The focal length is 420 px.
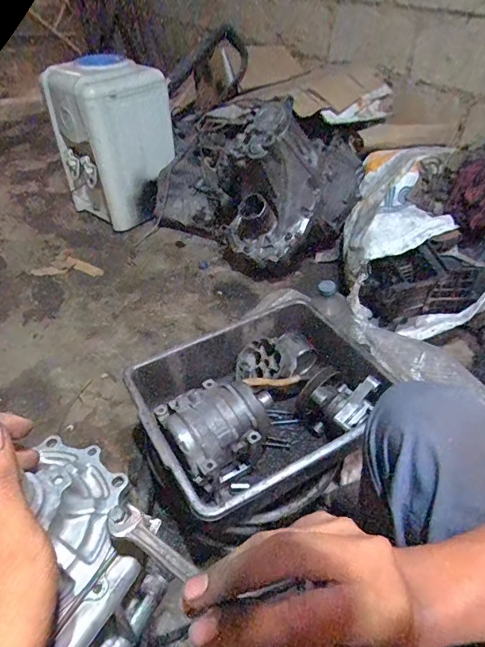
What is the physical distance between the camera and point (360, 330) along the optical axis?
3.619ft

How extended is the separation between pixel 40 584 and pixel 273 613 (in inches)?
4.13

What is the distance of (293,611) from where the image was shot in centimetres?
19.6

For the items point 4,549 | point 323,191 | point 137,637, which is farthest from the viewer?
point 323,191

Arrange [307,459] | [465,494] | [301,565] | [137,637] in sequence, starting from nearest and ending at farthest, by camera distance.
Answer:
[301,565] < [137,637] < [465,494] < [307,459]

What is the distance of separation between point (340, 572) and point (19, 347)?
43.55 inches

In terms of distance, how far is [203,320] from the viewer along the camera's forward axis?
3.948ft

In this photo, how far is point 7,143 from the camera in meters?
2.030

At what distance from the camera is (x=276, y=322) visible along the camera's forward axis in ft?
2.711

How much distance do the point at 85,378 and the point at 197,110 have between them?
102.9 cm

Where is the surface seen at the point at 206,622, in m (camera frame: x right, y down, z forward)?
(-0.016, 0.135, 0.191)

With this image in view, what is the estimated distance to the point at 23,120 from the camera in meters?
2.088

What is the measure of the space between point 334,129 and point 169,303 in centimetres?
73.3

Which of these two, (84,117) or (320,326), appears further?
(84,117)

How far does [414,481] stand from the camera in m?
0.395

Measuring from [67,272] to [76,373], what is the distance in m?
0.419

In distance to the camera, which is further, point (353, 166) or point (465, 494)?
point (353, 166)

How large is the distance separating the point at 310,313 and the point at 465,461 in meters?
0.475

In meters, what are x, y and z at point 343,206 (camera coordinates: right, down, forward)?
(0.296, -0.343, 1.246)

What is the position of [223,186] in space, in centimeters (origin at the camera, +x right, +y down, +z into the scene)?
(-5.6, -40.1, 124.0)

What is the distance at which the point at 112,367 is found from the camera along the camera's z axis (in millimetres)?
1064

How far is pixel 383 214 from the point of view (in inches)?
43.54

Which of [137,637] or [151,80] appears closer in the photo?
[137,637]
